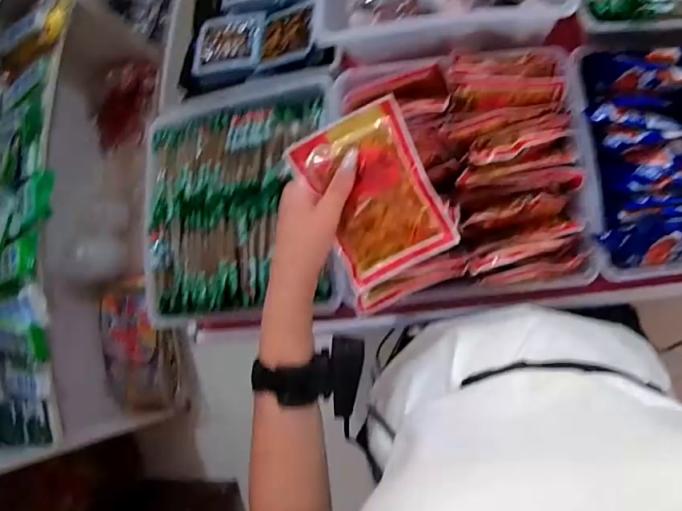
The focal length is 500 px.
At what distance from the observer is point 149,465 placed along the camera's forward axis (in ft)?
4.626

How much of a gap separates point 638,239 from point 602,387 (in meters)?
0.256

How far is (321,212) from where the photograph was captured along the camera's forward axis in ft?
1.276

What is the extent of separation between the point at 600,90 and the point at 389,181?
0.322 meters

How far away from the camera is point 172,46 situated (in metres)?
0.690

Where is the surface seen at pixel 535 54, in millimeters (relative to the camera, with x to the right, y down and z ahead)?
(220, -245, 523)

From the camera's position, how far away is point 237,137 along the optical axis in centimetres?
64.3

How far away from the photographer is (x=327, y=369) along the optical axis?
41.8 centimetres

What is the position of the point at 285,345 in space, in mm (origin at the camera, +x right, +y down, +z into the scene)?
(-46, 71, 393)

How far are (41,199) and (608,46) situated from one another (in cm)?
106.7

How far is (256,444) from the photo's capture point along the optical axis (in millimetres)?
392

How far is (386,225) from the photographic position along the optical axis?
1.325 feet

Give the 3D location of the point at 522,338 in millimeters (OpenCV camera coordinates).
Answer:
(152, 72, 395)

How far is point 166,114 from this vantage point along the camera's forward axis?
0.671 m

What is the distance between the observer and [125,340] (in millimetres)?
1379
